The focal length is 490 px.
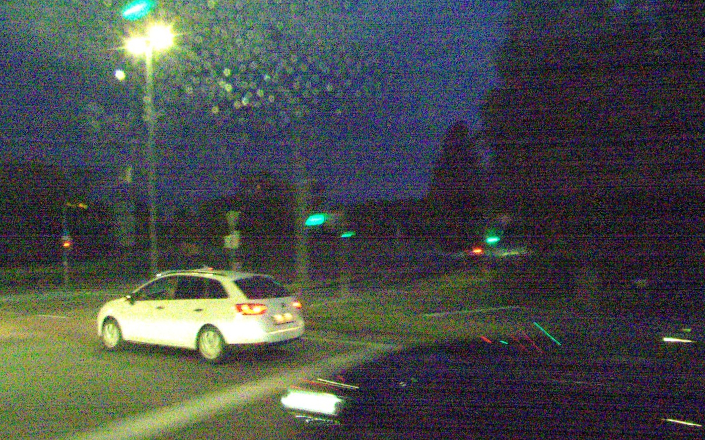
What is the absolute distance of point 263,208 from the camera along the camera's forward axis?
209 feet

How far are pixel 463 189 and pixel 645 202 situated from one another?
592 inches

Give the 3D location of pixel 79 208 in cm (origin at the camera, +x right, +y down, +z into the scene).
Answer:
(-2690, -113, 4723)

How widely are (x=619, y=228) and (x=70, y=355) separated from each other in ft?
65.9

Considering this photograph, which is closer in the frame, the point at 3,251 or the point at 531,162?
the point at 531,162

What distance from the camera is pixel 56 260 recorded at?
44.0 meters

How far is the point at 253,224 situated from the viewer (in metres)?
55.0

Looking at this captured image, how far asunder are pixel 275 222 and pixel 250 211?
10110 mm

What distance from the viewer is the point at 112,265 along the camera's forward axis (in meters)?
38.8

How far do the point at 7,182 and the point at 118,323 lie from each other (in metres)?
43.8

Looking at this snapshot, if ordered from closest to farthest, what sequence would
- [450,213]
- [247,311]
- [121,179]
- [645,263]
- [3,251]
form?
1. [247,311]
2. [645,263]
3. [121,179]
4. [450,213]
5. [3,251]

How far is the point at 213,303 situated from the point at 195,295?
2.83ft

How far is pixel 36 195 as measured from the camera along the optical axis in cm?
4836

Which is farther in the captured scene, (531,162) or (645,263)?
(531,162)

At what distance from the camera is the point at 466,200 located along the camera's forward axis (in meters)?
33.7

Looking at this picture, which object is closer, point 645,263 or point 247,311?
point 247,311

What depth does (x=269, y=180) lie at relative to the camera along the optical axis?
211 feet

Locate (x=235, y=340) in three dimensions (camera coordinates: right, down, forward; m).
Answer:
(-1.75, 1.72, 7.15)

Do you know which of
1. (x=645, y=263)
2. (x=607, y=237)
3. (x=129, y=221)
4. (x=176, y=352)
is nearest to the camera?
(x=176, y=352)

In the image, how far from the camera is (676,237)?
57.6 feet

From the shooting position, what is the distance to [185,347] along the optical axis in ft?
25.6

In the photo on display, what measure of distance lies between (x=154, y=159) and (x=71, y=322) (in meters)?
8.94

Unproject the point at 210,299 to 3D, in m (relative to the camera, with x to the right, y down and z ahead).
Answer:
(-2.25, 1.22, 7.62)
